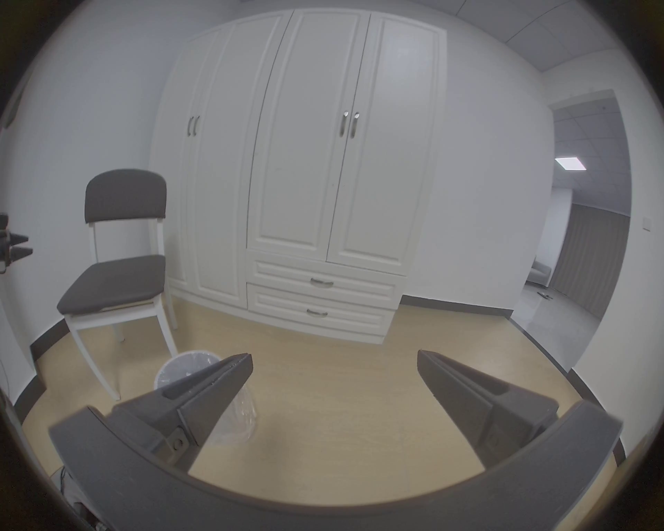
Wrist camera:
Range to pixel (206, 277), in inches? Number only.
36.0
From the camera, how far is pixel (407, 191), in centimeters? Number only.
69.4
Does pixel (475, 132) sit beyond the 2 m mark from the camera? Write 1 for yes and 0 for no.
0
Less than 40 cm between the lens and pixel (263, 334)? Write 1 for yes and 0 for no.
0
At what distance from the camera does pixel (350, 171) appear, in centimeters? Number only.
68.8
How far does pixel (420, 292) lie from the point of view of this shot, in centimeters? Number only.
145.1
